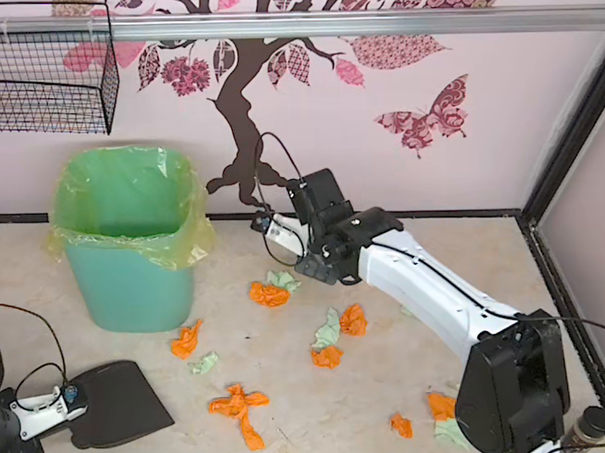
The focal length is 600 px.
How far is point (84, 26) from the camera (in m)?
0.92
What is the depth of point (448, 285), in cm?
61.4
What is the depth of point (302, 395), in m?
0.98
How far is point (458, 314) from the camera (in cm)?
58.6
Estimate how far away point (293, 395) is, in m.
0.98
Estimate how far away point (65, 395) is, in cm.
77.0
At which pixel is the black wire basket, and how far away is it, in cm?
(66, 83), 81.9 cm
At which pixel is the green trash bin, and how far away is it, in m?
(131, 222), 1.029 m
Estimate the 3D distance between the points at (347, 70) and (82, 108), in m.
0.47
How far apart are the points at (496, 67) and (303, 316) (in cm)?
56.3
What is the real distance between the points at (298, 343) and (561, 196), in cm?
63.0
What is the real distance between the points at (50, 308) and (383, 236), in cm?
65.8
